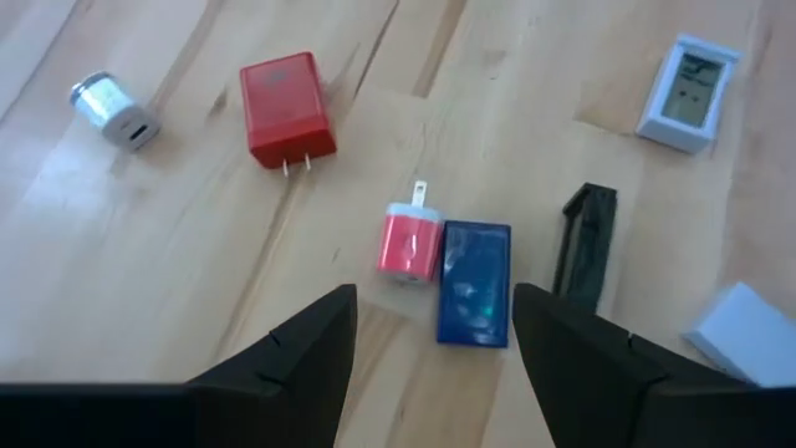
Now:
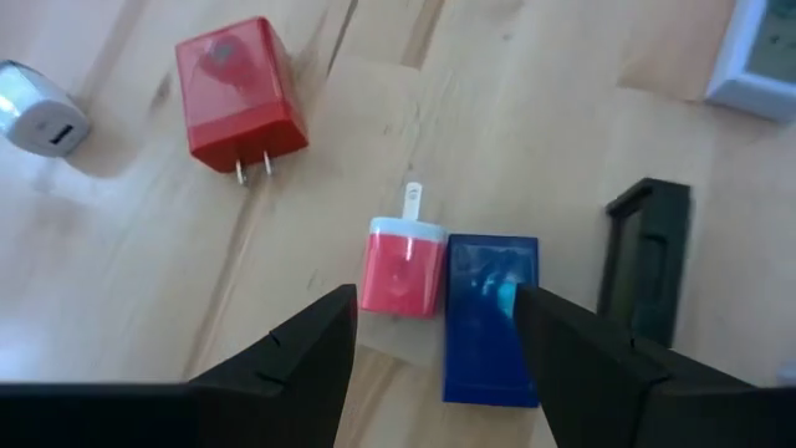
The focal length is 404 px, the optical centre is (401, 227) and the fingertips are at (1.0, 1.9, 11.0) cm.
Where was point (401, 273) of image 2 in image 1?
[409, 246]
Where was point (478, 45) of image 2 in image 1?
[471, 83]
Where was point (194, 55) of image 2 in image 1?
[255, 77]
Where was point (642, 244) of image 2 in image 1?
[582, 232]
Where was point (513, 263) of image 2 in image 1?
[492, 243]
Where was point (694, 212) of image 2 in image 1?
[618, 208]
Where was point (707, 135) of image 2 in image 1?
[636, 159]
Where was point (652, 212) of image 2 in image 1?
[588, 207]
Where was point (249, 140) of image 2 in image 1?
[294, 143]
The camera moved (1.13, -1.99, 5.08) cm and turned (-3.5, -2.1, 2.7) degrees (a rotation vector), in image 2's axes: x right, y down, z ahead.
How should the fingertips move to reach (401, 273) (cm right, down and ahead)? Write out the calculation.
In image 1: (409, 246)
Lens distortion: small
Without the rotation = (409, 246) rotated by (3.5, 2.1, -2.7) degrees = (424, 221)
Disparity in y = 221 - 273 = -52 px
Pixels from centre = 221 - 227 = -6 px
Depth = (focal length × move down - pixels from centre × move ahead) / disparity = (404 × (-1.99) - (-6) × 5.08) / (-52) = (-803.96 - (-30.48)) / (-52) = -773.48 / (-52) = 14.9 cm
Right of the camera = (x - centre x) × depth / focal length = (401 - 401) × 14.9 / 404 = 0.0 cm
Down from the camera = (y - centre y) × depth / focal length = (273 - 227) × 14.9 / 404 = 1.7 cm
Offset = (right, down, depth) - fingertips = (0.0, 1.7, 14.9) - (1.0, 1.9, 11.0) = (-1.0, -0.2, 3.9) cm
Between the fingers? no
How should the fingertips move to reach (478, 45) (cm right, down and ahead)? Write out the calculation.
In image 1: (471, 83)
Lens distortion: small
Without the rotation = (471, 83) rotated by (3.5, 2.1, -2.7) degrees = (481, 50)
Disparity in y = 50 - 45 = 5 px, too small to triangulate
Depth by eye ≈ 18.9 cm
Right of the camera = (x - centre x) × depth / focal length = (478 - 401) × 18.9 / 404 = 3.6 cm
Down from the camera = (y - centre y) × depth / focal length = (45 - 227) × 18.9 / 404 = -8.5 cm
Offset = (right, down, depth) - fingertips = (3.6, -8.5, 18.9) - (1.0, 1.9, 11.0) = (2.6, -10.4, 7.9) cm
Between the fingers? no
